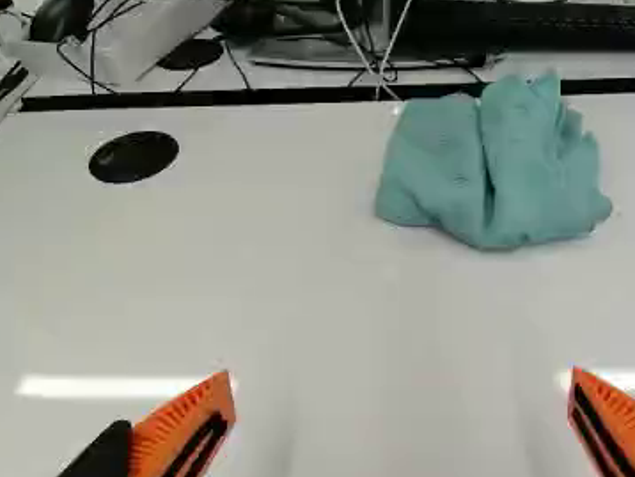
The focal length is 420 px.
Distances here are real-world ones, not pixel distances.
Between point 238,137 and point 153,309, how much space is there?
0.232 metres

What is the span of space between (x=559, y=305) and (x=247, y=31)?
551 mm

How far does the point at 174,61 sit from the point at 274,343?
0.468 metres

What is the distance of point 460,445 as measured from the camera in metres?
0.239

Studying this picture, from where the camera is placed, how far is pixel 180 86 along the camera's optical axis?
58.5 cm

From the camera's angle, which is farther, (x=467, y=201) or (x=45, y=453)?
(x=467, y=201)

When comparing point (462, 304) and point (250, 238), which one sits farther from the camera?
point (250, 238)

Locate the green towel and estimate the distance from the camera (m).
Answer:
(497, 165), 0.372 m

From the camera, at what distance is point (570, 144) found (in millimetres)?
395

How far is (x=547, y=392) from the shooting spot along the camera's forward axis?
0.251m

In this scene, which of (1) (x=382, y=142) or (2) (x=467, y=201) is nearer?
(2) (x=467, y=201)

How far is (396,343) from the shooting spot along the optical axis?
297 millimetres

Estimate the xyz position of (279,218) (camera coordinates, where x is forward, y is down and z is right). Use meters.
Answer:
(0.408, -0.016, -0.033)

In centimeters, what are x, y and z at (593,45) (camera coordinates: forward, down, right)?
(53.0, -25.6, 36.1)

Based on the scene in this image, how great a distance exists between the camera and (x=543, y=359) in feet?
0.879

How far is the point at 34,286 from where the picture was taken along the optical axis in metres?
0.386

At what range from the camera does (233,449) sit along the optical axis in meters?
0.264
